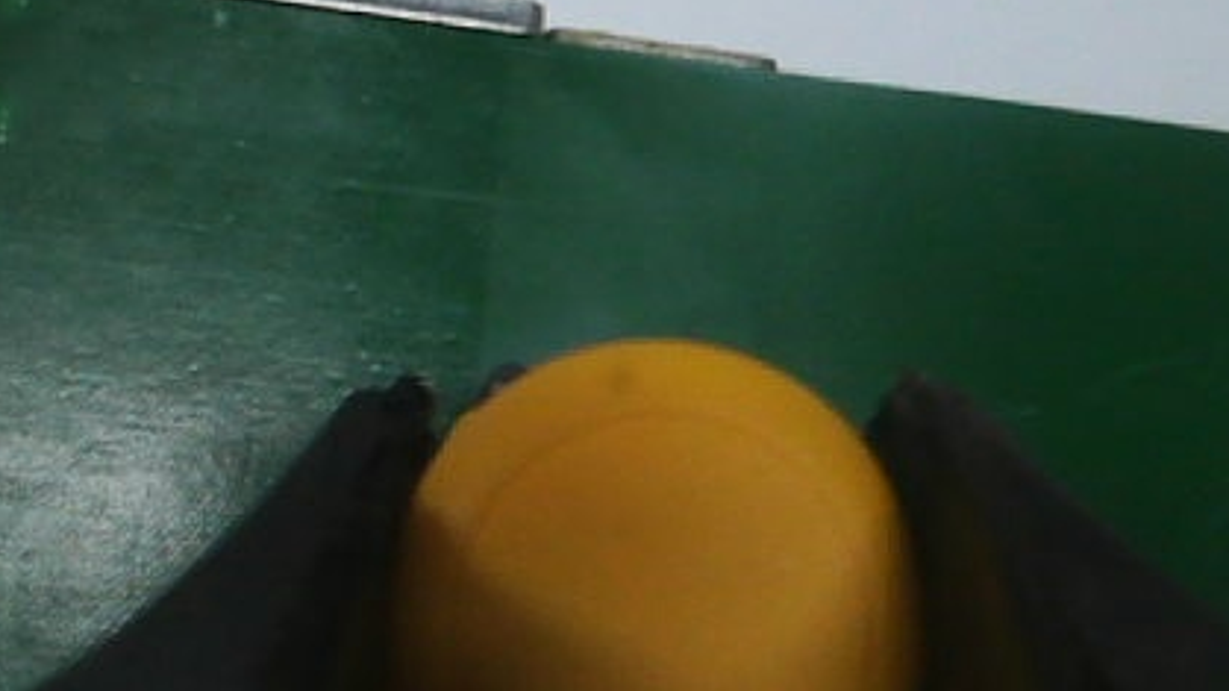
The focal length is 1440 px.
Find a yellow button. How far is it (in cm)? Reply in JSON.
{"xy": [660, 627], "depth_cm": 10.2}
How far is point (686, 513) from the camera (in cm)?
10.5
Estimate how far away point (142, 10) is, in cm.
18.6
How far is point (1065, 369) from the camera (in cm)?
19.4
